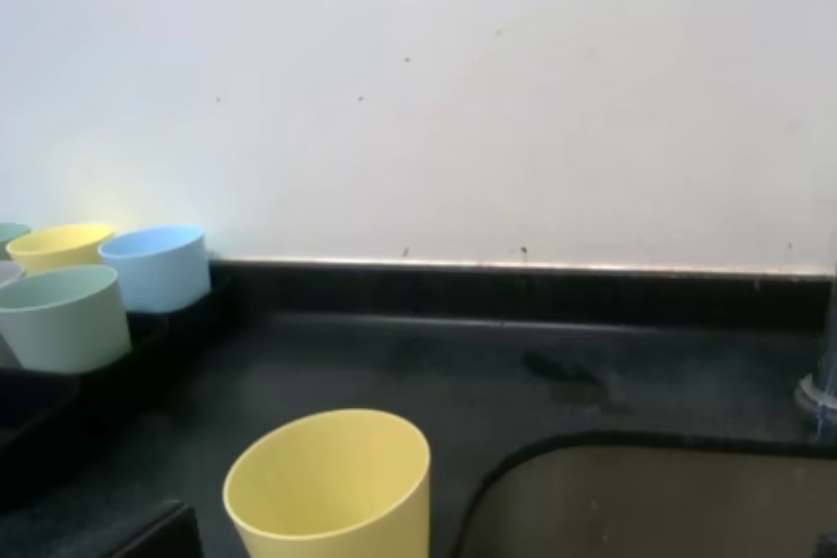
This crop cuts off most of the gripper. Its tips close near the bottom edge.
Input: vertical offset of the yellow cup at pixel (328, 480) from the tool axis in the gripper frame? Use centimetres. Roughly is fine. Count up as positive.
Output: -11
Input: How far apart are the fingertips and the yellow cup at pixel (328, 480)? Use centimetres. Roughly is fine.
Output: 20
